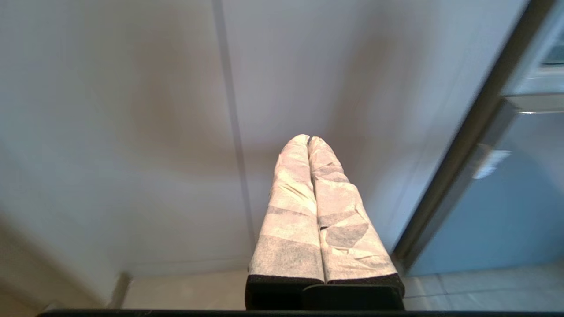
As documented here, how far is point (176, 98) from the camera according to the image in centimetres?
57.4

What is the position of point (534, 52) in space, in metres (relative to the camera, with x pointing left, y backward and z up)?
(-0.489, -0.552, 0.209)

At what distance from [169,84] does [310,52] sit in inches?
10.80

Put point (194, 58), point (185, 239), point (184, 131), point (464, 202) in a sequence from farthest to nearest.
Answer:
point (185, 239), point (464, 202), point (184, 131), point (194, 58)

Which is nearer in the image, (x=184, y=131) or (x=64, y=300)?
(x=184, y=131)

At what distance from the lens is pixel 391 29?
1.682ft

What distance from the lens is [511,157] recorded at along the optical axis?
0.661 meters

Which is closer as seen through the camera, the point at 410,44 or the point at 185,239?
the point at 410,44

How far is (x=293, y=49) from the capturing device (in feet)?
1.721

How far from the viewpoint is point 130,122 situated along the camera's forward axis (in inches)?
23.69

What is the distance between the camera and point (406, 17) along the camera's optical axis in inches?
19.65

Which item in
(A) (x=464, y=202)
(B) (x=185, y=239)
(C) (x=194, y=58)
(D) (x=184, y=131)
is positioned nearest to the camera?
(C) (x=194, y=58)

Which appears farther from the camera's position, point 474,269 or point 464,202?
point 474,269

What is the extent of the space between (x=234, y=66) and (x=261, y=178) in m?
0.327

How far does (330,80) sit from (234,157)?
0.293 m

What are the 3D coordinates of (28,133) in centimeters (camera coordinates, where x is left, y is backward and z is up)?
(52.3, -59.2, 5.6)

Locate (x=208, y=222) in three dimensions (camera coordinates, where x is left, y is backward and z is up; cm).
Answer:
(22.9, -89.4, -19.3)

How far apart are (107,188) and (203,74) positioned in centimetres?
42.7

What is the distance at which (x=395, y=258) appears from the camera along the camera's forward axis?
1153mm

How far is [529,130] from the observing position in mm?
605

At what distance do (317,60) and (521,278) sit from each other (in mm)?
1251

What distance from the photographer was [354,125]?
666 mm

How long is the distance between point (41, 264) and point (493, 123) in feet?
3.694
